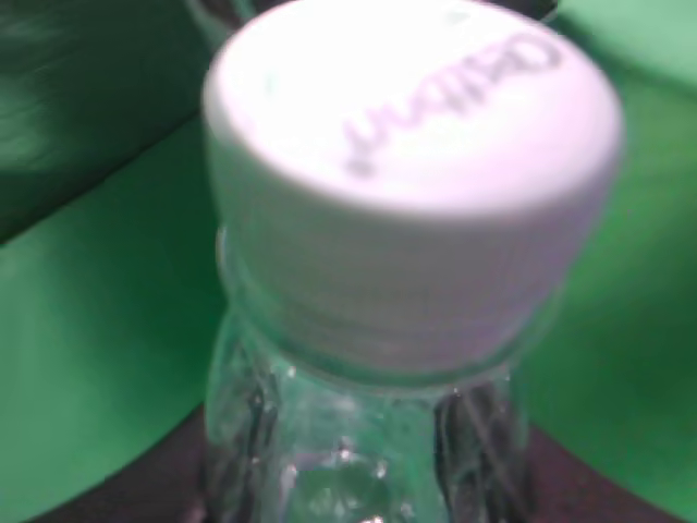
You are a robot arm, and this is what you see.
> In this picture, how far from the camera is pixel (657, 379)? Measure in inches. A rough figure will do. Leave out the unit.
13
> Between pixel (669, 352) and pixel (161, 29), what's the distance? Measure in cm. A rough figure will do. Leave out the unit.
57
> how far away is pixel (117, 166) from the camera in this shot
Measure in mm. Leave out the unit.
643
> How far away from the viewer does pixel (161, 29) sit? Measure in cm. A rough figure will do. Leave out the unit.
60
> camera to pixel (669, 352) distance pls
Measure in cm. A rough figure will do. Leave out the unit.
35
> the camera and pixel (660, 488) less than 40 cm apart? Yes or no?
Yes
